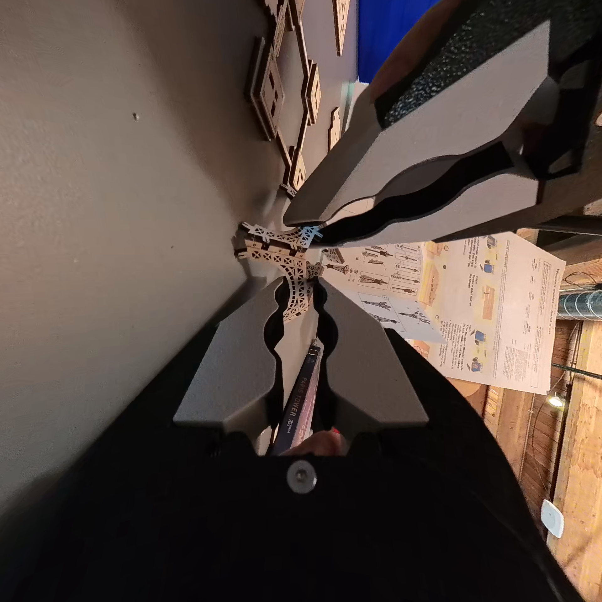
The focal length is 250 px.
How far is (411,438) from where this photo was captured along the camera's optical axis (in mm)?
60

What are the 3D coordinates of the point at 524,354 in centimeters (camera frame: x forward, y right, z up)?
(48.2, 42.6, -10.2)

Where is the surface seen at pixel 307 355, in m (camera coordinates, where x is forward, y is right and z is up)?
(0.353, 0.009, -0.076)

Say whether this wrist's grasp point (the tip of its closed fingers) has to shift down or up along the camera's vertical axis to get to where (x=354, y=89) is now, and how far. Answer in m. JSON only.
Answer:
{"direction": "up", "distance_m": 0.253}

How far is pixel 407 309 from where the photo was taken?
0.355m

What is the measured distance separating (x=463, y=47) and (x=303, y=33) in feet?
0.375

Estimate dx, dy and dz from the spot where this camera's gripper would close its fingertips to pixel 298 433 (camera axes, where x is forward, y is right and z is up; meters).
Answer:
(0.105, -0.003, -0.150)

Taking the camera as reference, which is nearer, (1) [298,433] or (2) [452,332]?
(1) [298,433]

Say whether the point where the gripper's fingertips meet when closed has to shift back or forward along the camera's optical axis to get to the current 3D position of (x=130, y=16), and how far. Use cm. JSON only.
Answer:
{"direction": "back", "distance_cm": 10.0}

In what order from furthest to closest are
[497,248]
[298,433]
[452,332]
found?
[497,248], [452,332], [298,433]

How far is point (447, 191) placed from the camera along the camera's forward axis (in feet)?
0.345

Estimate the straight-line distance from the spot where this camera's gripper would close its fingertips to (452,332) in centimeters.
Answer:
37.7

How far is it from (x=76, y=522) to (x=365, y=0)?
0.470 m

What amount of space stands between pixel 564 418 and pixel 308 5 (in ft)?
15.018

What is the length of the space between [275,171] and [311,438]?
134 mm

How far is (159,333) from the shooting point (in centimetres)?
7.5

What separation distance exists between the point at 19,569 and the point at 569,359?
4.549m

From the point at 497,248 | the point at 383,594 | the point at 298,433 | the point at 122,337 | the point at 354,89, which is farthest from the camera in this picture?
the point at 497,248

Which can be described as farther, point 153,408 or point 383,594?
point 153,408

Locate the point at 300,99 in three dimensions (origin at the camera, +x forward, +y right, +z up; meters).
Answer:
(0.158, 0.000, 0.126)

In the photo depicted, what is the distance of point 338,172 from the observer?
3.85 inches

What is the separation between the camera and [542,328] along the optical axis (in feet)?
1.692

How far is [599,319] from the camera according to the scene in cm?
206.8

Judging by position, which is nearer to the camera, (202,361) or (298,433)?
(202,361)

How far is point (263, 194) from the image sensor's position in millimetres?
128

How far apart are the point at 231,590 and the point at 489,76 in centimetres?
12.5

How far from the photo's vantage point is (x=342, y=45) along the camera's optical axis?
233mm
